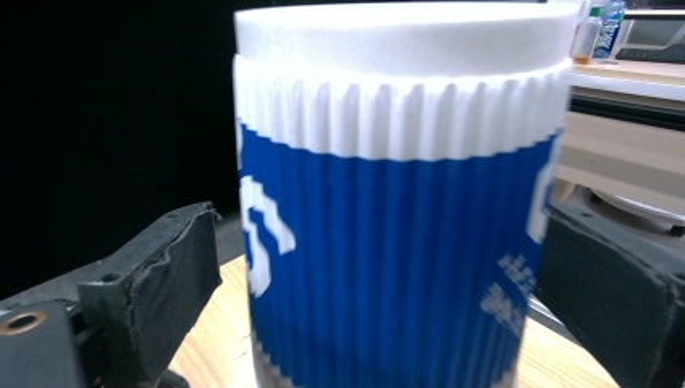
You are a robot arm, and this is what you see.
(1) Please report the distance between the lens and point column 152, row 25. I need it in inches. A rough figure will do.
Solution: Approximately 40 in
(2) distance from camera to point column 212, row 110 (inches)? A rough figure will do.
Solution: Approximately 49 in
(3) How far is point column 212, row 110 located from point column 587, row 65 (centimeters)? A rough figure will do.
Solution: Approximately 129 cm
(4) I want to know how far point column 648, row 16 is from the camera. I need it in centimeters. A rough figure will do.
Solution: Approximately 133 cm
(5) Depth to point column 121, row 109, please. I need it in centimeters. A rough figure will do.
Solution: Approximately 104 cm
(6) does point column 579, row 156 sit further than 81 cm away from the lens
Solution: Yes
